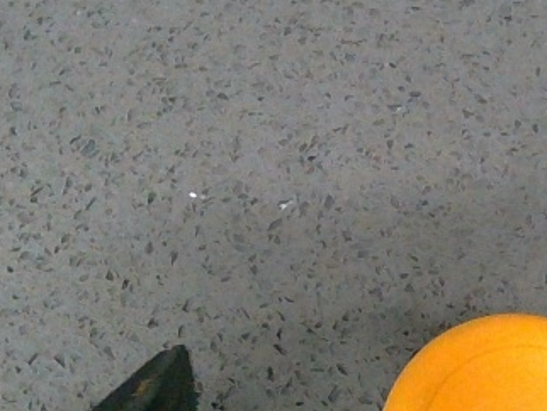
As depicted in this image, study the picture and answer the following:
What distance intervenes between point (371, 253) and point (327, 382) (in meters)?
0.035

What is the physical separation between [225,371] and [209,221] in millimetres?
40

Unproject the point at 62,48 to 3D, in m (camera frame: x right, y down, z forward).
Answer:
(-0.062, -0.047, 0.212)

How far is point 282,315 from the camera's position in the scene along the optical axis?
6.64 inches

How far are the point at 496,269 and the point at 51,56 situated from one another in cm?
14.3

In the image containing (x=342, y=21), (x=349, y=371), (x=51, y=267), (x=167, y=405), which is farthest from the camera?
(x=342, y=21)

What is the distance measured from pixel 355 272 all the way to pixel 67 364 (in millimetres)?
74

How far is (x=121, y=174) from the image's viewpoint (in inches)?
7.52

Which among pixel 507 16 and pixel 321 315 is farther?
pixel 507 16

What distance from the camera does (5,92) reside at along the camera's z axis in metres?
0.207

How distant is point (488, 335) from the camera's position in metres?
0.088

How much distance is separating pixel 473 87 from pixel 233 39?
0.072 meters

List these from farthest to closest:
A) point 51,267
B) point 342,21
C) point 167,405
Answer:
1. point 342,21
2. point 51,267
3. point 167,405

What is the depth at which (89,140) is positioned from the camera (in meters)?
0.197

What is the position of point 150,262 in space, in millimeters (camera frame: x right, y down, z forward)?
(-31, 15, 179)

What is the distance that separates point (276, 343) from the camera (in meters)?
0.166

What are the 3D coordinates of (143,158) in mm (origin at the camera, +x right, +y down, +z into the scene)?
(-35, -13, 192)

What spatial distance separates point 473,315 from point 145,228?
0.087 m

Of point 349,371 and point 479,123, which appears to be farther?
point 479,123

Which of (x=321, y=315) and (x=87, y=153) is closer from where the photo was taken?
(x=321, y=315)

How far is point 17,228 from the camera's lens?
7.40 inches

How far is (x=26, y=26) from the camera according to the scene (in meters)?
0.217

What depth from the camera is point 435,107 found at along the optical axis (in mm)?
188
